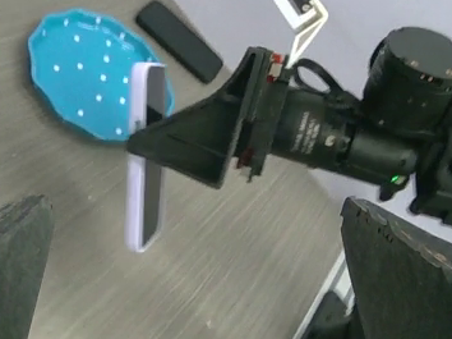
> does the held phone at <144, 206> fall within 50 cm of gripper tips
Yes
